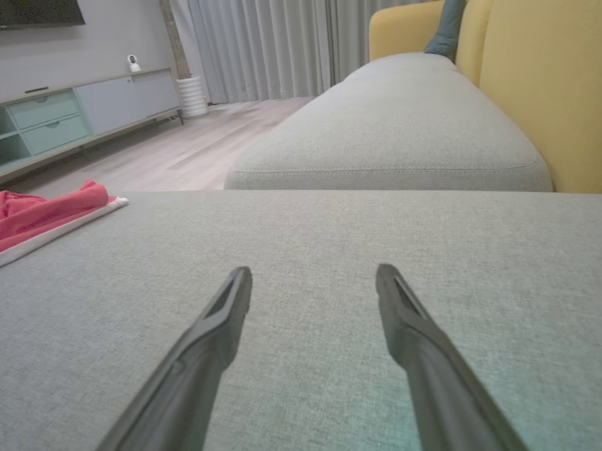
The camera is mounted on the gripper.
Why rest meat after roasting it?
Resting lets the juices settle back into the meat, so less runs out when it's cut.
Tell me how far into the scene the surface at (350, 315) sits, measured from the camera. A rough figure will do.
Somewhere near 6 inches.
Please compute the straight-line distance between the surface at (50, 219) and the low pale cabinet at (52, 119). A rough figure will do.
It's about 86 inches.
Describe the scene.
The view looks across a grey fabric surface in a living room, with two gripper fingers in the foreground and a bright pinkish-red cloth at the left. Beyond are a sofa with a grey seat, a low cabinet, a potted plant's trunk and grey curtains. Part of a dark screen shows on the wall at the upper left.
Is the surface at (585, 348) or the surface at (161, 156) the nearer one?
Closer: the surface at (585, 348)
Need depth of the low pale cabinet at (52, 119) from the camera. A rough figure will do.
It's roughly 77 inches from the lens.
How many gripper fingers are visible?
Two fingers
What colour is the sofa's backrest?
The sofa's backrest is yellow.
